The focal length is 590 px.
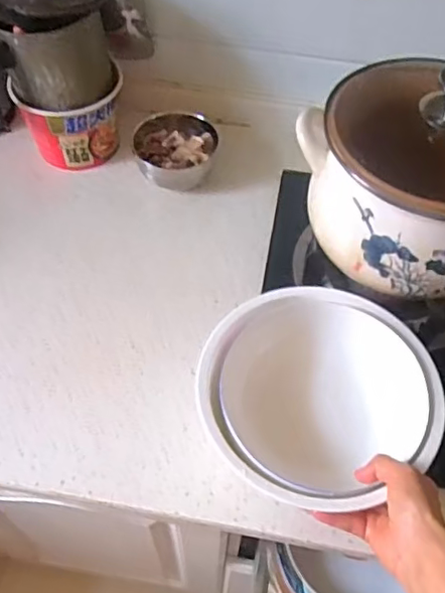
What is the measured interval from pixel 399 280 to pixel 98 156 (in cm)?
46.5

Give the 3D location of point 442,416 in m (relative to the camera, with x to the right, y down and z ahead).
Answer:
(0.202, 0.110, 0.539)

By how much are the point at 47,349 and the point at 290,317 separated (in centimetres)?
28.5

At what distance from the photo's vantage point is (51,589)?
1255mm

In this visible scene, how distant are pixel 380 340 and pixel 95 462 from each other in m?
0.31

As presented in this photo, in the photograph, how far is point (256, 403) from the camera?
1.918ft

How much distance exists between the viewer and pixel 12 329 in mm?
691

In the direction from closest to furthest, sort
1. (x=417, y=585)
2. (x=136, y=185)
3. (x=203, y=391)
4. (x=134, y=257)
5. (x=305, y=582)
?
(x=417, y=585)
(x=203, y=391)
(x=305, y=582)
(x=134, y=257)
(x=136, y=185)

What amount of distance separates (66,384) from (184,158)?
34.7 centimetres

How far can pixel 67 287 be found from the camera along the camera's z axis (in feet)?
2.37

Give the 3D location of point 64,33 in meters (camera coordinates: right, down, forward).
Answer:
(-0.182, -0.304, 0.690)

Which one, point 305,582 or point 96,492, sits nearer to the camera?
point 96,492

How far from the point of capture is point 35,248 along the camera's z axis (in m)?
0.77

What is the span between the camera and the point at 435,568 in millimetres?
418

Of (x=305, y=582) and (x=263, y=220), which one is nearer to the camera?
(x=305, y=582)

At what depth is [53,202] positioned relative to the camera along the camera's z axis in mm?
819

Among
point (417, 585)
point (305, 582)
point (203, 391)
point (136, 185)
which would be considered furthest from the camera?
point (136, 185)

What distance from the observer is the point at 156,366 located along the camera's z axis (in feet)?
2.19

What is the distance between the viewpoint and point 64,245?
768mm

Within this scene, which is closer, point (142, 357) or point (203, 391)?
point (203, 391)

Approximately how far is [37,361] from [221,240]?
10.89 inches

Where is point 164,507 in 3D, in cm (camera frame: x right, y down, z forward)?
(-5.7, 21.0, 58.3)

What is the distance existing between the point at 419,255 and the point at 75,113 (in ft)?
1.54
